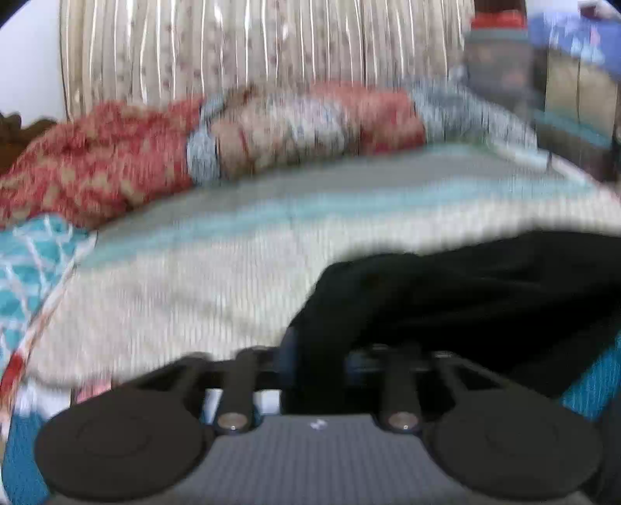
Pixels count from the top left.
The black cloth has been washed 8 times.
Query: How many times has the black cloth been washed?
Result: 8 times
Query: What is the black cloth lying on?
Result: The black cloth is lying on the bed, over the pale bedspread.
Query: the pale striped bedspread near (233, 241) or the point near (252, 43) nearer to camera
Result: pale striped bedspread
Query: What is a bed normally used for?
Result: A bed is normally used for sleeping or resting on.
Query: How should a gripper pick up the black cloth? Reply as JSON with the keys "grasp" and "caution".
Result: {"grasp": "pinch a raised fold of the fabric and lift slowly", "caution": "avoid catching the bedspread underneath"}
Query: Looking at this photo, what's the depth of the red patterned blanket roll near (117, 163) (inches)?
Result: 23
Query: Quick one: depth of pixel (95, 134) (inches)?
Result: 26
